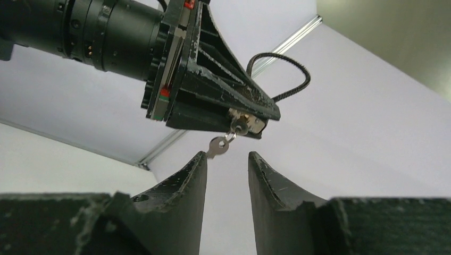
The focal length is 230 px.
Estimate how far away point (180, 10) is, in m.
0.165
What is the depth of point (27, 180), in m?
0.479
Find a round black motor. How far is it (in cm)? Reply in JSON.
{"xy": [98, 32], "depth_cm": 14.8}
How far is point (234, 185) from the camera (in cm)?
81.9
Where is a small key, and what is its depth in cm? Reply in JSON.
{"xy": [218, 149], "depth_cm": 17.9}
